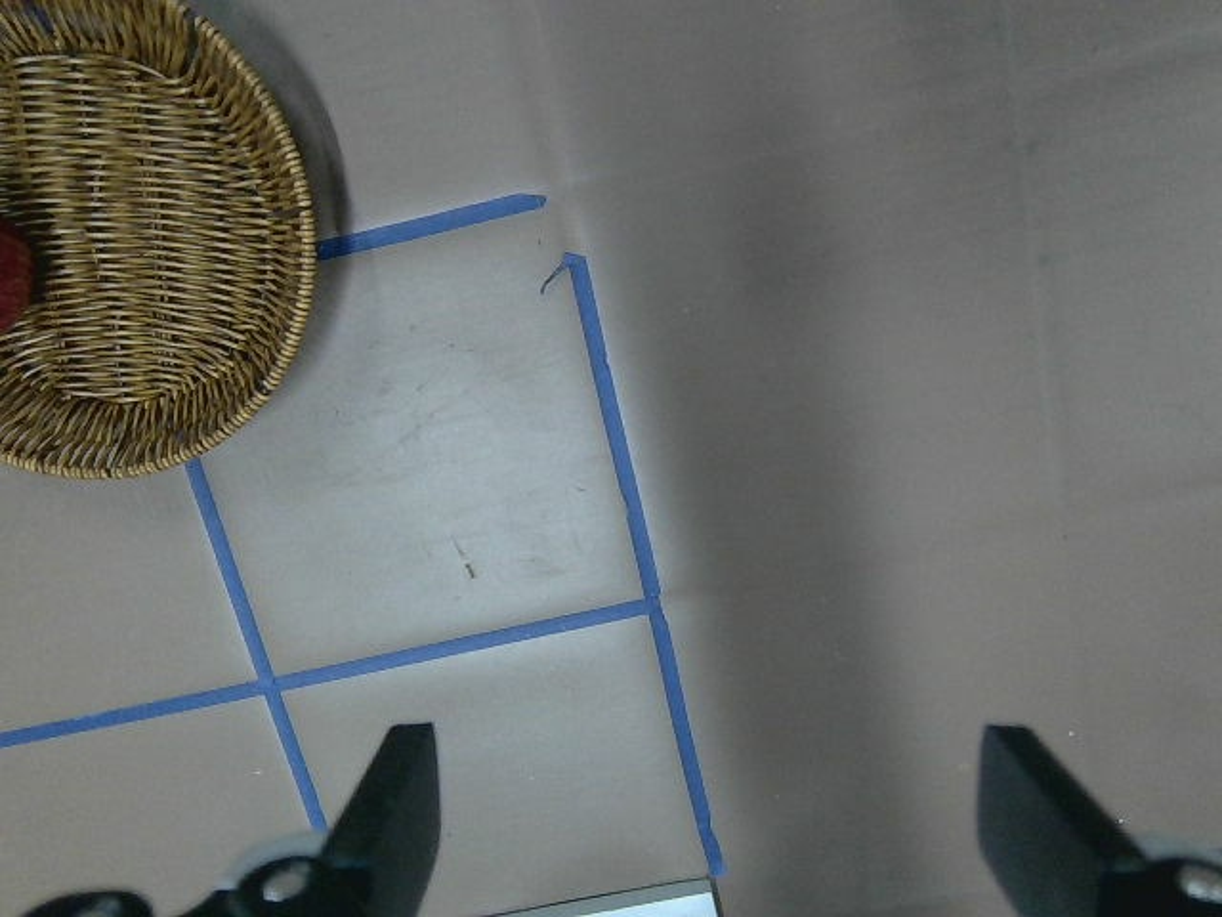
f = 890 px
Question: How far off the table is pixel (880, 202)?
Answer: 0 millimeters

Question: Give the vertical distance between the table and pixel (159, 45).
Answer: 18 millimeters

